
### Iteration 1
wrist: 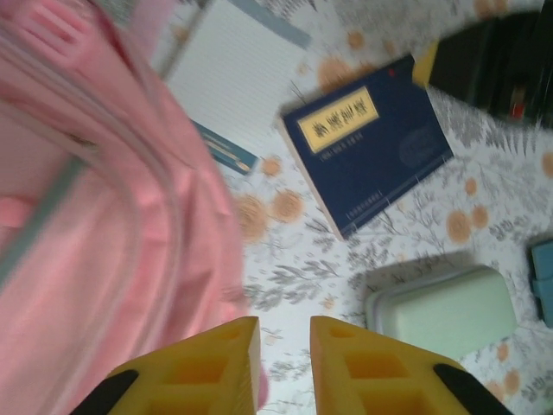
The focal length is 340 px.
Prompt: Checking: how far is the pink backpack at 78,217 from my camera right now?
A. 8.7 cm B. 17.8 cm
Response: B

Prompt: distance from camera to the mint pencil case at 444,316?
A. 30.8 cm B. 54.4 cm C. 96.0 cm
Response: A

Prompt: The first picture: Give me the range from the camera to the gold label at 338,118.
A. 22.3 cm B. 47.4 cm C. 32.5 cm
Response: C

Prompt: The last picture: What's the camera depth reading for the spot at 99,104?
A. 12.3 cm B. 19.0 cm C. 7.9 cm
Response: B


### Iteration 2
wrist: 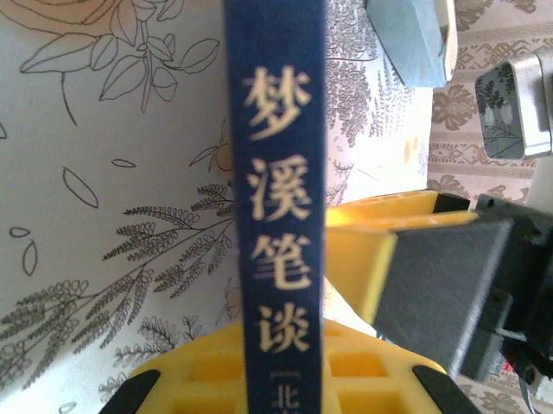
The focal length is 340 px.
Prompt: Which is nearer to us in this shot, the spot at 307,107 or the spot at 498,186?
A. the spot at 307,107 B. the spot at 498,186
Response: A

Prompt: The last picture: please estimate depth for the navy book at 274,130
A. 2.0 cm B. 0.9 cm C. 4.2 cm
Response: C


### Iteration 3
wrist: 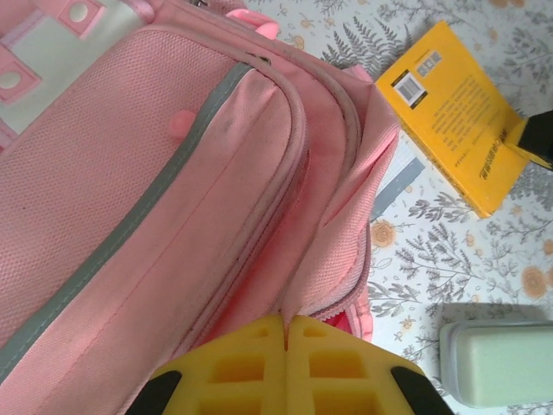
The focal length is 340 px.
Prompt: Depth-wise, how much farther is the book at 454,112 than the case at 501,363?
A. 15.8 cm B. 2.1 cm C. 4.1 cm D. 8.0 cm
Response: D

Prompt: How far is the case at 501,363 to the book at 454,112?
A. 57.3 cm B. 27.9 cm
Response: B


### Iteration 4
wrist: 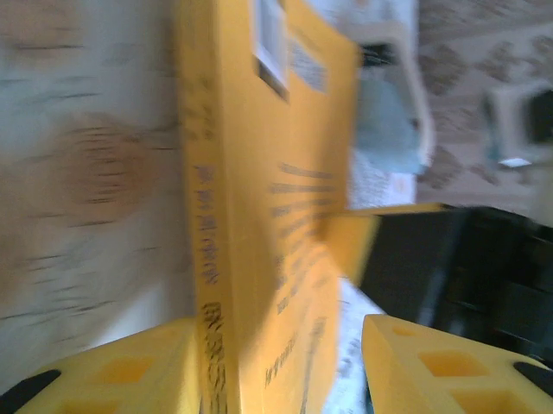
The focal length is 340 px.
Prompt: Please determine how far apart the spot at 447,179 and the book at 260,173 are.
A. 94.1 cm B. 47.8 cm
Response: B

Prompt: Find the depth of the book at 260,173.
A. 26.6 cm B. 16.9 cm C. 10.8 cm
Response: C

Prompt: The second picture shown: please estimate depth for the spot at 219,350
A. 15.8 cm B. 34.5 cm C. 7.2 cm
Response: C

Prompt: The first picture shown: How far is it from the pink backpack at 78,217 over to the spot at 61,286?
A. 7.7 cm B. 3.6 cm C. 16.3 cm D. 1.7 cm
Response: B


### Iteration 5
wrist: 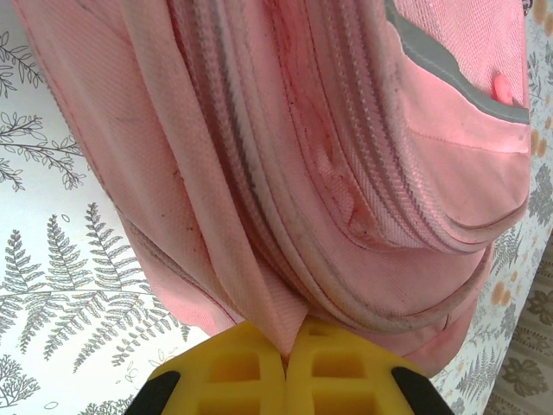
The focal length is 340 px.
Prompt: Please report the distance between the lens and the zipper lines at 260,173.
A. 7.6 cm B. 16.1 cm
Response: A

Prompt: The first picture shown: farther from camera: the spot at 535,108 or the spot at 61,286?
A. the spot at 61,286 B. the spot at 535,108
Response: B

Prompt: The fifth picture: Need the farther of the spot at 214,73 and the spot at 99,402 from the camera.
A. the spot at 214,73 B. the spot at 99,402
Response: B

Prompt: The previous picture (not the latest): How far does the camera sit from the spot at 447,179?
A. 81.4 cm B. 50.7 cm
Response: B

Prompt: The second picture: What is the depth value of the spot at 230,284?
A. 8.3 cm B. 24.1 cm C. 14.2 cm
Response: C

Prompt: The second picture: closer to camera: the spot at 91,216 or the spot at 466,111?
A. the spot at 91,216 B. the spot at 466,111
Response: A

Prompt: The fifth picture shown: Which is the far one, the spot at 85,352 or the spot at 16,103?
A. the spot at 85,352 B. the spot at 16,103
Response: A

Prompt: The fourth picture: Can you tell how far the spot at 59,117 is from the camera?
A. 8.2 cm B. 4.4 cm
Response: A

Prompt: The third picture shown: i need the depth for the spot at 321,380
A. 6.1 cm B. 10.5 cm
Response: A

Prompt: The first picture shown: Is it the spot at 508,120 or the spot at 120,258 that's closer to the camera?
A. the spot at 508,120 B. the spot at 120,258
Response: B

